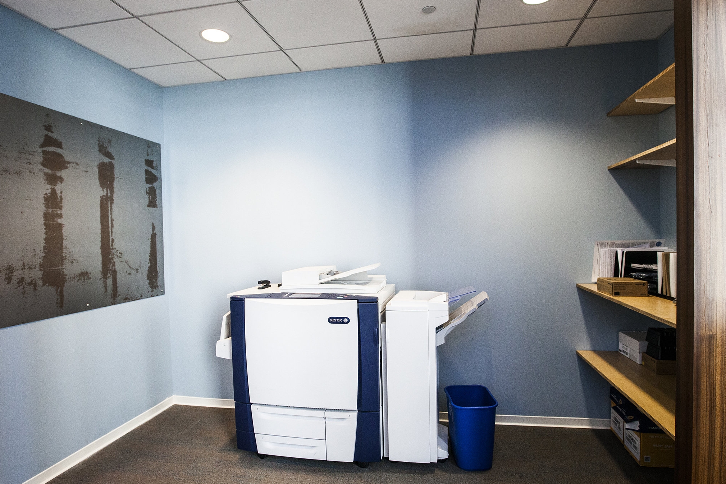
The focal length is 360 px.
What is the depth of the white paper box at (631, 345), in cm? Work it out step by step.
Endpoints: (637, 331), (637, 363)
True size ~ 19.6 cm
Size in pixels = 363 - 331 = 32 px
Distance = focal length * true size / size in pixels = 360 * 19.6 / 32 = 220.5 cm
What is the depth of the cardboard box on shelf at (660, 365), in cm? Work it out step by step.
Endpoints: (642, 360), (675, 370)
True size ~ 18.5 cm
Size in pixels = sqrt((675 - 642)**2 + (370 - 360)**2) = 34 px
Distance = focal length * true size / size in pixels = 360 * 18.5 / 34 = 195.9 cm
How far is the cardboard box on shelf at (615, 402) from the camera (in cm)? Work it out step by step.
Endpoints: (617, 390), (620, 440)
True size ~ 30.1 cm
Size in pixels = sqrt((620 - 617)**2 + (440 - 390)**2) = 50 px
Distance = focal length * true size / size in pixels = 360 * 30.1 / 50 = 216.7 cm
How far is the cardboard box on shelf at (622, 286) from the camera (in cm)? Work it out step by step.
Endpoints: (597, 286), (647, 287)
True size ~ 27.2 cm
Size in pixels = sqrt((647 - 597)**2 + (287 - 286)**2) = 50 px
Distance = focal length * true size / size in pixels = 360 * 27.2 / 50 = 195.8 cm
